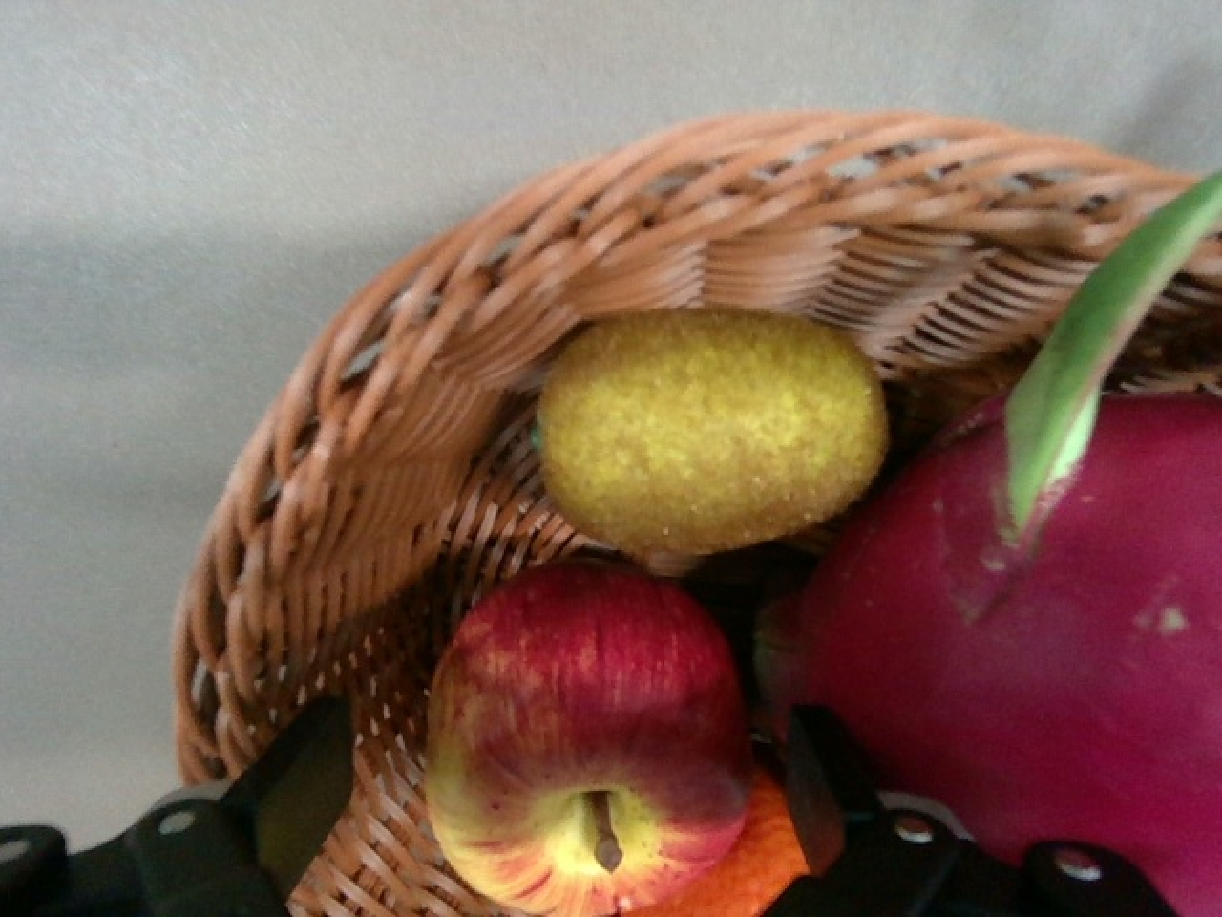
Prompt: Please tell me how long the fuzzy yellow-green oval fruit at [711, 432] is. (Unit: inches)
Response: I'd guess 2.5 in.

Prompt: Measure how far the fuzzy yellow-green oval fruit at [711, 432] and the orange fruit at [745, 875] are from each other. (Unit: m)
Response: About 0.100 m apart.

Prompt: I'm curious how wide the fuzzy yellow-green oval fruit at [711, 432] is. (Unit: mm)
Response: It's about 43 mm across.

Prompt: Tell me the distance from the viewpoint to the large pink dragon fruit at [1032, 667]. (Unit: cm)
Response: Estimated at 10.3 cm.

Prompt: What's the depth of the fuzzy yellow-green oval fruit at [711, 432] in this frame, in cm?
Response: Approximately 12.1 cm.

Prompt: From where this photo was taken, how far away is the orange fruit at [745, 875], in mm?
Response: Roughly 156 mm from the viewpoint.

